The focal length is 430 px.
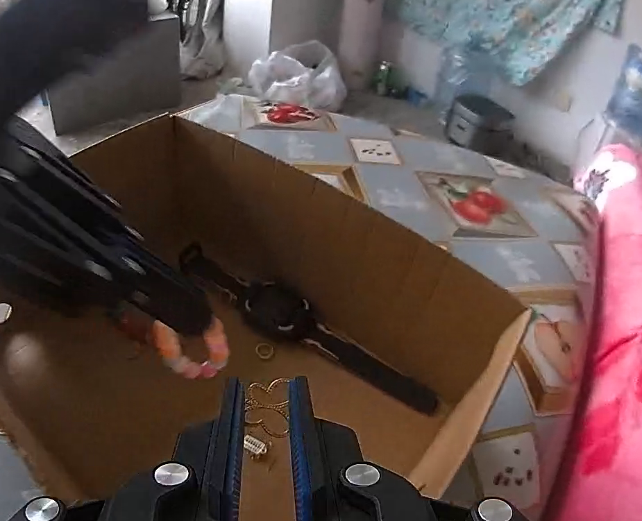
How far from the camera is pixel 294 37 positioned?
182.5 centimetres

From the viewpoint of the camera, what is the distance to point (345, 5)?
1789 mm

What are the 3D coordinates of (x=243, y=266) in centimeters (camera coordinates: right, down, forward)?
(-6.3, 0.5, 34.2)

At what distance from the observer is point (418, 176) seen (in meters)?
0.51

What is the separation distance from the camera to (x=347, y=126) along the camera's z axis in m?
0.58

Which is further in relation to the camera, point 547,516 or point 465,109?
point 465,109

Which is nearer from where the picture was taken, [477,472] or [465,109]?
[477,472]

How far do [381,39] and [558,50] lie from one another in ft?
2.96

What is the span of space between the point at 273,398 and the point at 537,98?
2023 millimetres

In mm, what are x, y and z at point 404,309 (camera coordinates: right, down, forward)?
(54, 31, 270)

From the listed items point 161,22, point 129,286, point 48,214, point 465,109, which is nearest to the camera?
point 48,214

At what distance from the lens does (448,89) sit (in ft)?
6.01

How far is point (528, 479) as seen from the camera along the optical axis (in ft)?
0.81

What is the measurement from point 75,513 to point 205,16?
2123mm

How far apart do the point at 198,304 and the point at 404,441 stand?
0.550ft

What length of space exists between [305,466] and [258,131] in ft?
1.67

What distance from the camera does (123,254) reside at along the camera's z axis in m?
0.16

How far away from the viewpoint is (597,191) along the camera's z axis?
0.64 m

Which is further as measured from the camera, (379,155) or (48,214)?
(379,155)

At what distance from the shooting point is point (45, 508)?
5.5cm

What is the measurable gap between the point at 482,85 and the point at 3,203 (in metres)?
2.03

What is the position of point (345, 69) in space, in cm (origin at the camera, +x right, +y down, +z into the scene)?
(14.1, -94.7, 196.1)

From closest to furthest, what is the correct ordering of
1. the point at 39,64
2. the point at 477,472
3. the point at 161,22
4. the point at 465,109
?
the point at 39,64
the point at 477,472
the point at 161,22
the point at 465,109
